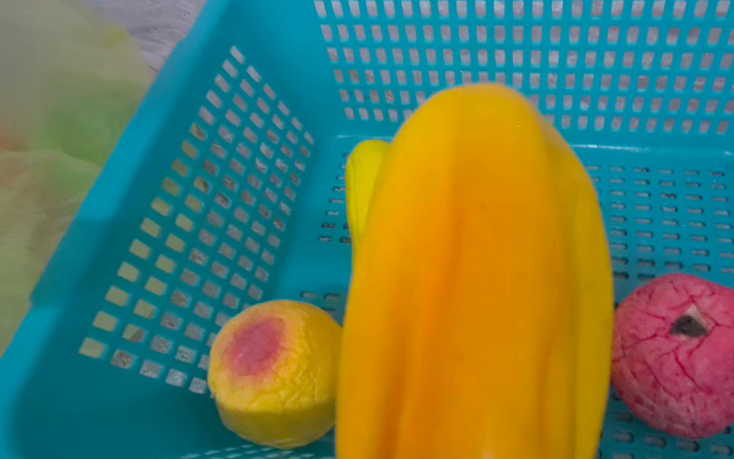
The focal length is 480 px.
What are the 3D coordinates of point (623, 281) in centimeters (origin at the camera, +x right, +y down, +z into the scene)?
(14.5, 2.8, 24.6)

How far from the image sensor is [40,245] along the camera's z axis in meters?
0.254

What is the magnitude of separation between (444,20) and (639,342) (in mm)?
192

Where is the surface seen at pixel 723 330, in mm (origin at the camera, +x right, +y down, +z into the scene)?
(139, 37, 162)

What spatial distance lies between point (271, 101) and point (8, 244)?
0.141 metres

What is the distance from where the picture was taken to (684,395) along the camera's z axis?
0.542ft

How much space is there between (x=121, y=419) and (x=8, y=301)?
67 millimetres

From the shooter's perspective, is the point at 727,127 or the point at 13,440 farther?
the point at 727,127

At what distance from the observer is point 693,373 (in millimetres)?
163

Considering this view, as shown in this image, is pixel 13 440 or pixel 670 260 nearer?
pixel 13 440

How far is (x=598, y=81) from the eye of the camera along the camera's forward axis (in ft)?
0.852

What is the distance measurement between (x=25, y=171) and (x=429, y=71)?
0.209m

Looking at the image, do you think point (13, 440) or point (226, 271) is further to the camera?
point (226, 271)

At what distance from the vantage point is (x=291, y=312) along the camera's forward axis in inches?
9.26

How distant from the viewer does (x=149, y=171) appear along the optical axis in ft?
0.787

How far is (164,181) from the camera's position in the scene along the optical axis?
0.247 metres

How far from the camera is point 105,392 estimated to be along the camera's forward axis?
8.66 inches

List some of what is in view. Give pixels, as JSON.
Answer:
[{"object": "long yellow-orange fruit", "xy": [476, 334]}]
